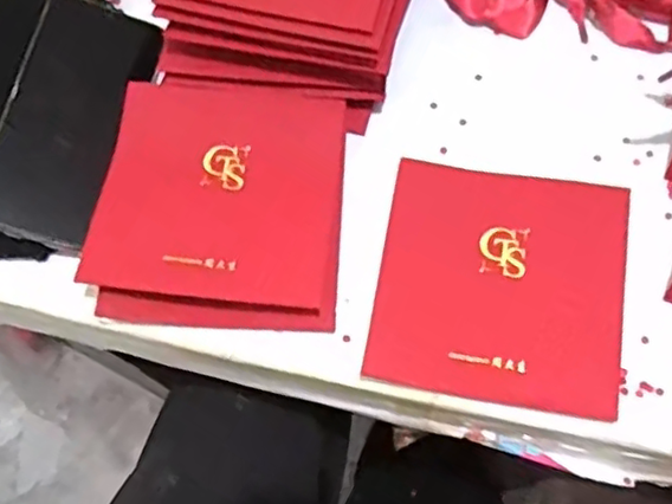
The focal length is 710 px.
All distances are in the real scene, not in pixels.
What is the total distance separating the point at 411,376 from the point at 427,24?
0.792ft

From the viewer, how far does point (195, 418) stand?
52.9 cm

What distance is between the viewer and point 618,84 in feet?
1.528

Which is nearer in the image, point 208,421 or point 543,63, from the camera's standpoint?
point 543,63

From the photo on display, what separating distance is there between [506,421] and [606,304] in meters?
0.087

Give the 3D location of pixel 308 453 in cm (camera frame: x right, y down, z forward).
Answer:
(-2.1, 15.2, 53.7)

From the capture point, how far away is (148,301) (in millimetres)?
409

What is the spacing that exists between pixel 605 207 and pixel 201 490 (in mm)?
335

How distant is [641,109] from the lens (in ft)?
1.506

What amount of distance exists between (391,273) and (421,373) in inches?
2.37

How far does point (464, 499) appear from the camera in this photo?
0.618 metres

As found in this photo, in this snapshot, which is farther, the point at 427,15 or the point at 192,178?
the point at 427,15

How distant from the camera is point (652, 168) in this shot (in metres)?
0.444

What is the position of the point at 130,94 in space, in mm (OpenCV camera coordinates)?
(-127, -98, 442)

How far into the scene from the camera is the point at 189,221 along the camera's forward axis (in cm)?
41.9

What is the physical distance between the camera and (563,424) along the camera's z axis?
0.395 m

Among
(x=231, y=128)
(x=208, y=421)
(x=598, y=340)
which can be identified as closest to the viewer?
(x=598, y=340)

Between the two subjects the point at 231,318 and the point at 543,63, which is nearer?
the point at 231,318

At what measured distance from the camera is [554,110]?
0.463 meters

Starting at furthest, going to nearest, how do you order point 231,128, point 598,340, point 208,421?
point 208,421, point 231,128, point 598,340

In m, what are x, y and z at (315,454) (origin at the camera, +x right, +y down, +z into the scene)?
(-0.016, 0.153, 0.539)

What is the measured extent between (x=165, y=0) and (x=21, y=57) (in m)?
0.100

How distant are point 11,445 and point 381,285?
100.6 centimetres
